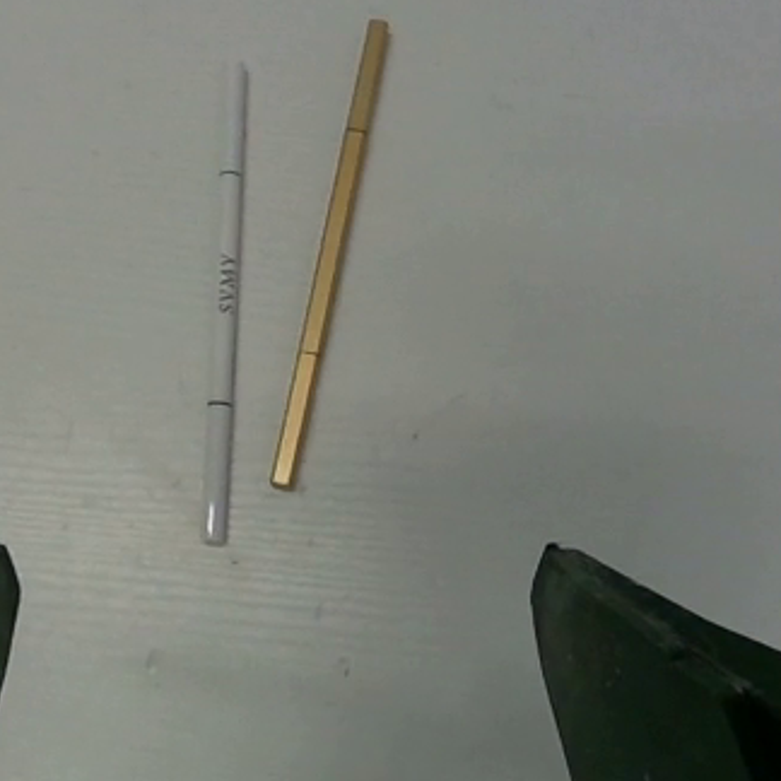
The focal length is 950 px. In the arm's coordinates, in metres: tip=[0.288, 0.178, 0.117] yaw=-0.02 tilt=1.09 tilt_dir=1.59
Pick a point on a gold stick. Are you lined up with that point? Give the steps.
Gold stick: pixel (350, 167)
Where the gripper would land if it went straight down: (307, 608)
Gap right in the picture ~ 0.014 m
Gap up in the picture ~ 0.131 m
Picture right, in the arm's axes = (cos(yaw), sin(yaw)) = (cos(-0.02), sin(-0.02)) = (1.000, -0.020)
Picture up, in the arm's axes = (-sin(yaw), cos(yaw)) = (0.020, 1.000)
Move = gap right * picture right + gap up * picture up = 0.014 * (1.000, -0.020) + 0.131 * (0.020, 1.000) = (0.017, 0.131) m
Goal = tip + move = (0.288, 0.178) + (0.017, 0.131) = (0.305, 0.309) m
Length of the move = sqrt(0.017**2 + 0.131**2) = 0.132 m
Lined up (within 0.02 m)? 0.132 >= 0.02, so no
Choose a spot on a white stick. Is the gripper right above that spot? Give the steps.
White stick: pixel (232, 167)
Where the gripper would land if it went straight down: (307, 608)
Gap right in the picture ~ -0.022 m
Gap up in the picture ~ 0.134 m
Picture right, in the arm's axes = (cos(yaw), sin(yaw)) = (cos(-0.02), sin(-0.02)) = (1.000, -0.020)
Picture up, in the arm's axes = (-sin(yaw), cos(yaw)) = (0.020, 1.000)
Move = gap right * picture right + gap up * picture up = -0.022 * (1.000, -0.020) + 0.134 * (0.020, 1.000) = (-0.019, 0.134) m
Goal = tip + move = (0.288, 0.178) + (-0.019, 0.134) = (0.269, 0.312) m
Length of the move = sqrt((-0.019)**2 + 0.134**2) = 0.135 m
Lined up (within 0.02 m)? 0.135 >= 0.02, so no
